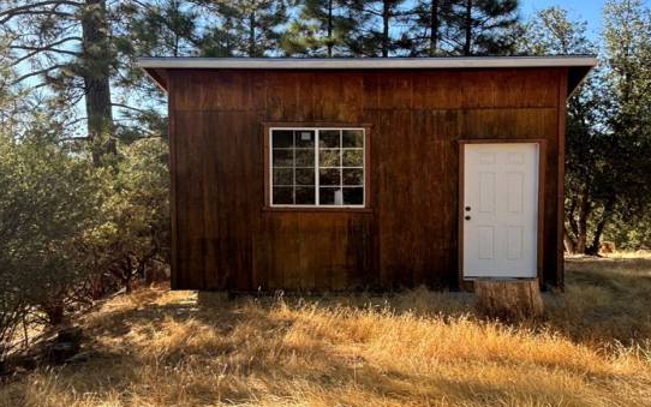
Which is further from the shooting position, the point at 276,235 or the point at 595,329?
the point at 276,235

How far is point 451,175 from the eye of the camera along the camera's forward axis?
6452 millimetres

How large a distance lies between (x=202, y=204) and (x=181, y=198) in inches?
11.6

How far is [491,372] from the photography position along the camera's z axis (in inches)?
136

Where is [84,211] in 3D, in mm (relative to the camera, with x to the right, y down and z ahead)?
(-2689, 95, 5532)

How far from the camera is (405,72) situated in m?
6.44

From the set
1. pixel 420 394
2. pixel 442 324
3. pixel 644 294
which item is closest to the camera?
pixel 420 394

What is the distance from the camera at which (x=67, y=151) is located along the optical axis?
23.8 ft

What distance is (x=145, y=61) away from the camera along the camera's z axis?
650cm

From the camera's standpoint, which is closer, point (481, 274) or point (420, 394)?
point (420, 394)

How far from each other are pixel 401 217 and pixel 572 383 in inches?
143

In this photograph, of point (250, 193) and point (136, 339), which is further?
point (250, 193)

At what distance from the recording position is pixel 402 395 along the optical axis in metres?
3.19

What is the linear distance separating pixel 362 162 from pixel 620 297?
400cm

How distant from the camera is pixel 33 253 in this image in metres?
4.88

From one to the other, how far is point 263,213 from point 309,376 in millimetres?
3382

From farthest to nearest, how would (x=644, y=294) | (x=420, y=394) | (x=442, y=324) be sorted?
(x=644, y=294), (x=442, y=324), (x=420, y=394)

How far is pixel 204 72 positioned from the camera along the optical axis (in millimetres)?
6696

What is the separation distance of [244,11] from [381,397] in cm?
1097

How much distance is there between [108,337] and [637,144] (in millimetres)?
15464

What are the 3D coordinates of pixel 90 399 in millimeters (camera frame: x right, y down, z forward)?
(-1696, 1427, 3573)

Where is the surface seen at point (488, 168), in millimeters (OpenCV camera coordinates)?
(2289, -487, 6409)

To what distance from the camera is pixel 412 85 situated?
6.45 metres
